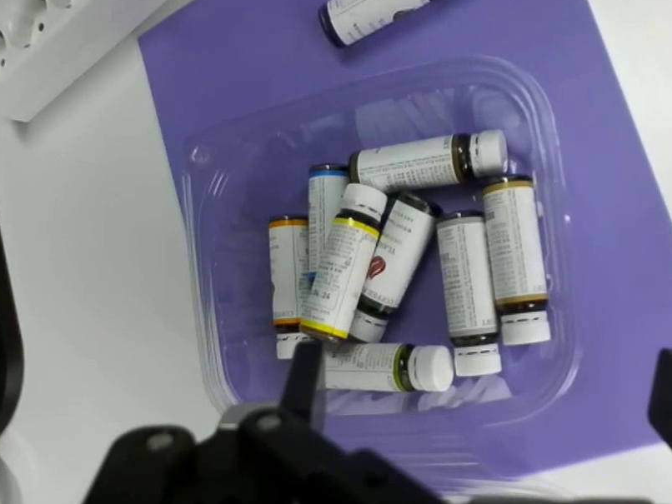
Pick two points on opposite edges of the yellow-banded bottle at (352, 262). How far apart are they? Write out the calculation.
Real size ~ 2.3 cm
Edges: (324, 253), (368, 268)
Apparent size = sqrt((368 - 324)**2 + (268 - 253)**2) = 46 px
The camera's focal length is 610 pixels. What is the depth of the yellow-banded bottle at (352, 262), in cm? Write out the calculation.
Depth = focal length * real size / apparent size = 610 * 2.3 / 46 = 30.5 cm
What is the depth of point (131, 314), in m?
0.409
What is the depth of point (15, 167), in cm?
45.8
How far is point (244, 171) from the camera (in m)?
0.370
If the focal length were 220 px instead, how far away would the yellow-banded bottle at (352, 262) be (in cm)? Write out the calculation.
Depth = focal length * real size / apparent size = 220 * 2.3 / 46 = 11.0 cm
